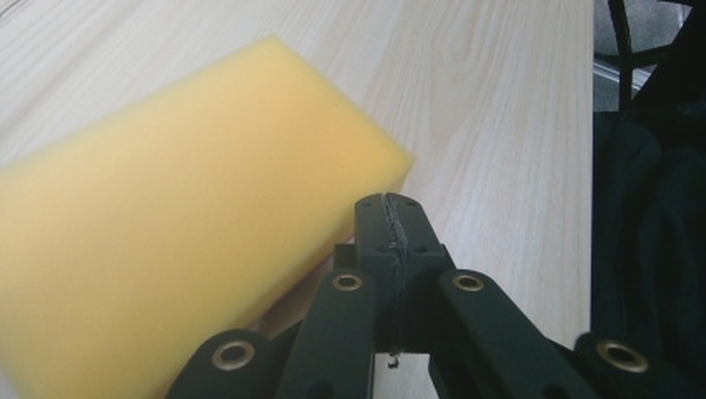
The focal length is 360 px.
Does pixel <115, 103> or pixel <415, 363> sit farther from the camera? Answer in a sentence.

Of the pair pixel <115, 103> and pixel <415, 363>, the one farther out is pixel <115, 103>.

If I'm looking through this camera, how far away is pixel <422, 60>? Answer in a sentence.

Pixel <422, 60> sits 175 mm from the camera.

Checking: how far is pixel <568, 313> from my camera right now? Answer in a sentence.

Measured from the camera, pixel <568, 313> is 131 mm away.

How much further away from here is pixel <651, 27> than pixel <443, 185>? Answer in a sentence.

Compared with pixel <443, 185>, pixel <651, 27> is farther from the lens by 1010 mm.

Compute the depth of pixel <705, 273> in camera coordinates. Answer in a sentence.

The range from the camera to pixel <705, 273> is 185 mm.

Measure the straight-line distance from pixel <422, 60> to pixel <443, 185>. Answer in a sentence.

A straight line from pixel <422, 60> to pixel <443, 185> would be 68 mm long.

